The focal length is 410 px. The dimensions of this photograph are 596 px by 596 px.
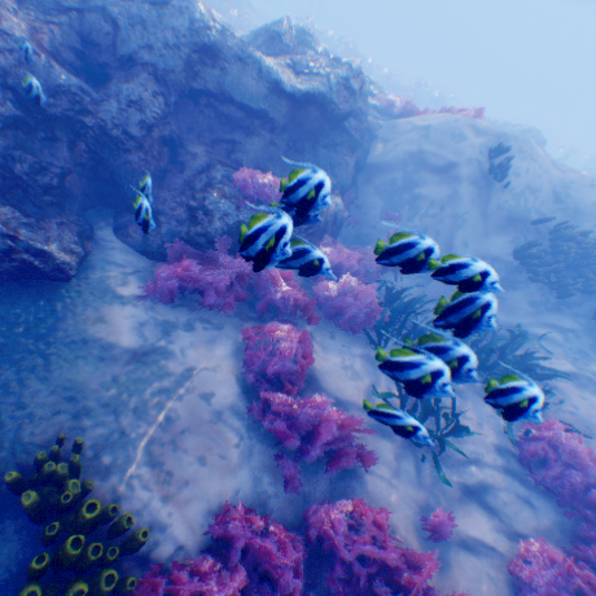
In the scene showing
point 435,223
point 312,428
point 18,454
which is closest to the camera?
point 18,454

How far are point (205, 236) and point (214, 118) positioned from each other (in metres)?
3.14

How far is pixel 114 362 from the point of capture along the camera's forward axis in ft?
16.8

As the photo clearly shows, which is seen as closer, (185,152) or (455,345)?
(455,345)

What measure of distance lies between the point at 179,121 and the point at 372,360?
5.87 m

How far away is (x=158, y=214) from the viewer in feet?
22.1

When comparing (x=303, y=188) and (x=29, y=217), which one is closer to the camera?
(x=303, y=188)

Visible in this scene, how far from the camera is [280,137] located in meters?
9.16

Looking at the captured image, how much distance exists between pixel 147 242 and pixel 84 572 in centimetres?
445

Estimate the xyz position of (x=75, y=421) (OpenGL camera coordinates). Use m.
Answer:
(-2.46, -1.35, -4.56)

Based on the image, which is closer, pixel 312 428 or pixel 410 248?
pixel 410 248

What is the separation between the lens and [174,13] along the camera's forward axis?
7.05 metres

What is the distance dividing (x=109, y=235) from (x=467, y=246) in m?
8.74

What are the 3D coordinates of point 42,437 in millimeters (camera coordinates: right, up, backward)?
(-2688, -1444, -4325)

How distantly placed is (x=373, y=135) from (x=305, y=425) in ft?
30.7

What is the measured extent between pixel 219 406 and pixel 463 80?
266 feet

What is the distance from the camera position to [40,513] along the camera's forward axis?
3754 millimetres

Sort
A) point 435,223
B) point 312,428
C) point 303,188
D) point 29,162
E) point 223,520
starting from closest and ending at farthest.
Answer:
point 303,188, point 223,520, point 312,428, point 29,162, point 435,223

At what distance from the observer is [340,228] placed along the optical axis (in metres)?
9.90

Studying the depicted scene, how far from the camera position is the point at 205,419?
5203 mm

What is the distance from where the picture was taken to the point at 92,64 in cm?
682

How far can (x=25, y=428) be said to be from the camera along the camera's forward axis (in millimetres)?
4286

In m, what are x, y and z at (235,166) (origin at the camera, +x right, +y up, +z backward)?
(-1.27, 2.65, -8.10)
